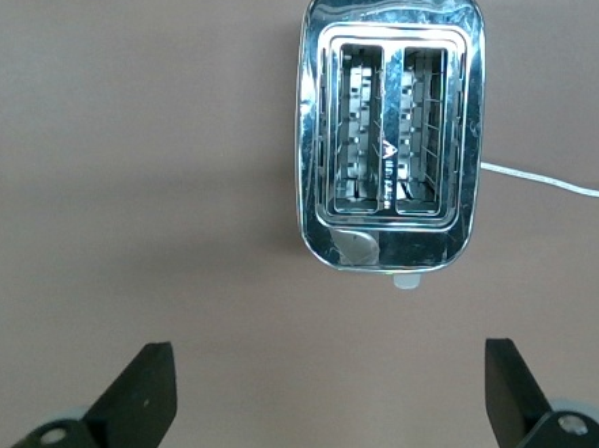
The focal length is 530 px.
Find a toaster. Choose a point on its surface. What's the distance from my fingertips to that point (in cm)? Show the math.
Where the fingertips would meet: pixel (330, 349), depth ≈ 16.4 cm
Toaster: pixel (391, 139), depth ≈ 44.2 cm
Forward = object depth - fingertip depth = 44.2 - 16.4 = 27.8 cm
Right of the fingertips ≈ 3.3 cm
Down from the fingertips ≈ -7.6 cm
Distance = √(forward² + right² + down²) = √(27.8² + 3.3² + (-7.6)²) = 29.0 cm
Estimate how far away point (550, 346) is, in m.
0.648
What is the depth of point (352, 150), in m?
0.455
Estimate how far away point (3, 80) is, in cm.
59.5
